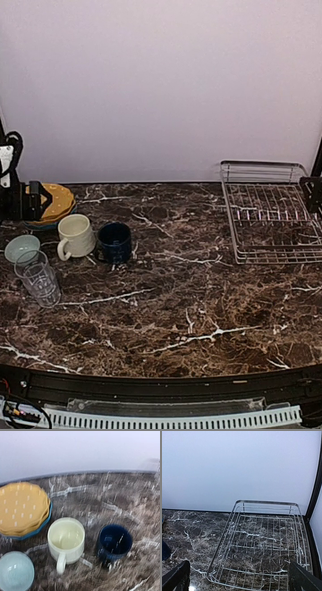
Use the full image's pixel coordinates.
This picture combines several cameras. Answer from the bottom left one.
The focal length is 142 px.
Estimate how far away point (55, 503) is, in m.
0.486
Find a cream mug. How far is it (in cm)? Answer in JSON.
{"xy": [66, 538], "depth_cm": 34.3}
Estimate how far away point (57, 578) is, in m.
0.368
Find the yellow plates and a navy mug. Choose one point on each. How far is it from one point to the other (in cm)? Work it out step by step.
Yellow plates: at (17, 507), depth ≈ 38.5 cm
Navy mug: at (114, 542), depth ≈ 41.2 cm
Offset across the image ≈ 30.5 cm
Depth offset = 41.2 − 38.5 = 2.7 cm
Distance = √(offset across the image² + depth offset²) = √(30.5² + 2.7²) = 30.6 cm
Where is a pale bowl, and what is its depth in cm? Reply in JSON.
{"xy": [14, 571], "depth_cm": 33.7}
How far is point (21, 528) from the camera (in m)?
0.350
